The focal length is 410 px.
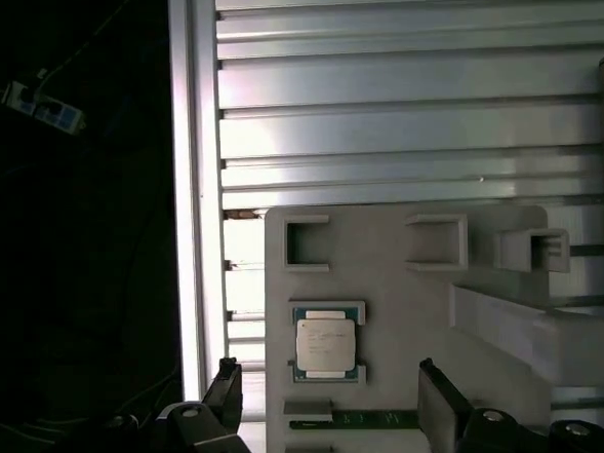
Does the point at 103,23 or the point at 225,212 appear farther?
the point at 103,23

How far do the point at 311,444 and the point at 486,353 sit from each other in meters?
0.15

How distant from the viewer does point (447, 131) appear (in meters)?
0.32

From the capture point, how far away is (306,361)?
295mm

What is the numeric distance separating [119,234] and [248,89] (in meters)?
0.95

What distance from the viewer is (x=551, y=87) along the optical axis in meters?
0.32

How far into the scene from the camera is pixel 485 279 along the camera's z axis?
31.1cm

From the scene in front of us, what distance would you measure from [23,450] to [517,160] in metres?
1.46

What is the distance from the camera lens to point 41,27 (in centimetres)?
115.9

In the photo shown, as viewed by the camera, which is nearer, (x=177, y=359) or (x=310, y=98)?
(x=310, y=98)

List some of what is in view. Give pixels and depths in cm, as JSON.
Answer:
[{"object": "grey fixture plate", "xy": [405, 319], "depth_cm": 31.0}, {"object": "ribbed table", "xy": [195, 186], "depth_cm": 32.4}, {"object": "long slanted bar", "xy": [528, 335], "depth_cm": 18.8}]

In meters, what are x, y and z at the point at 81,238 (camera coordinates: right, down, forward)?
(-0.624, 0.035, 1.139)

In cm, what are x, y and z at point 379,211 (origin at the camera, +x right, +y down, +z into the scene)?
(6.0, -1.2, 31.3)

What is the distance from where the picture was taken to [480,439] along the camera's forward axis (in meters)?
0.09

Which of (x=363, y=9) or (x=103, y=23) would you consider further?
(x=103, y=23)

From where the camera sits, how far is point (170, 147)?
1.14 m

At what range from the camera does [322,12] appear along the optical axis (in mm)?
326

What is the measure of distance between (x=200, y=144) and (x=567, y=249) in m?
0.28
